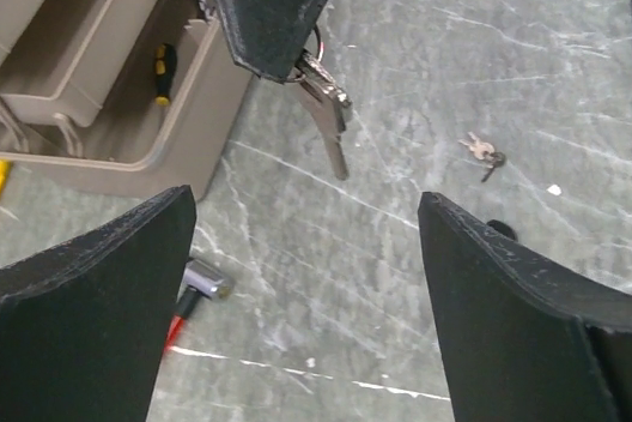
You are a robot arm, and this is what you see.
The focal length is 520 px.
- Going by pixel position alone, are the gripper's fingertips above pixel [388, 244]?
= yes
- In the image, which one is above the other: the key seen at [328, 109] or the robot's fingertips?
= the key seen at [328, 109]
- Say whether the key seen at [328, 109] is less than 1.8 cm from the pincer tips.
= no
